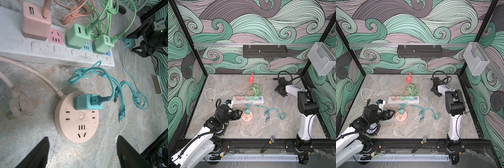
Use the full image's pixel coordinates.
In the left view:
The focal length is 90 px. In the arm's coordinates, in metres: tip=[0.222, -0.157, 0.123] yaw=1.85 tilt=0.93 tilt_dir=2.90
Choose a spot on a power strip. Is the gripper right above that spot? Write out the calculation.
Power strip: pixel (9, 43)
Spot straight below the gripper: (49, 129)
Offset right in the picture ≈ -0.086 m
Offset up in the picture ≈ 0.129 m
Picture right, in the arm's axes = (cos(yaw), sin(yaw)) = (cos(1.85), sin(1.85)) = (-0.276, 0.961)
Picture up, in the arm's axes = (-sin(yaw), cos(yaw)) = (-0.961, -0.276)
Move = offset right · picture right + offset up · picture up = -0.086 · (-0.276, 0.961) + 0.129 · (-0.961, -0.276) = (-0.100, -0.118) m
Goal = tip + move = (0.222, -0.157) + (-0.100, -0.118) = (0.122, -0.275) m
Length of the move = √((-0.100)² + (-0.118)²) = 0.155 m
Lined up (within 0.02 m)? 0.155 ≥ 0.02, so no
